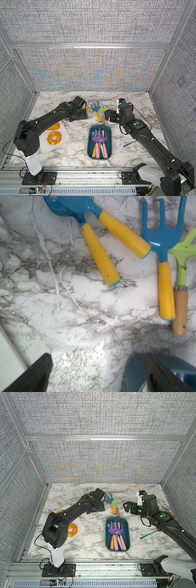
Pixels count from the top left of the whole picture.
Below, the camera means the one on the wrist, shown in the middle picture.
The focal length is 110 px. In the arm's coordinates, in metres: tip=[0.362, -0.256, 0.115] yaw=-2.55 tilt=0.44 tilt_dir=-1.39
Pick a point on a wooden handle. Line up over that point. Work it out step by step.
Wooden handle: at (180, 306)
Where the gripper would land: (84, 321)
Error right in the picture ~ 0.175 m
Error up in the picture ~ 0.026 m
Picture right, in the arm's axes = (cos(yaw), sin(yaw)) = (cos(-2.55), sin(-2.55)) = (-0.830, -0.558)
Picture up, in the arm's axes = (-sin(yaw), cos(yaw)) = (0.558, -0.830)
Move = error right * picture right + error up * picture up = 0.175 * (-0.830, -0.558) + 0.026 * (0.558, -0.830) = (-0.131, -0.119) m
Target = tip + move = (0.362, -0.256) + (-0.131, -0.119) = (0.231, -0.375) m
Length of the move = sqrt((-0.131)**2 + (-0.119)**2) = 0.177 m
Lined up already (within 0.02 m)? 0.177 >= 0.02, so no
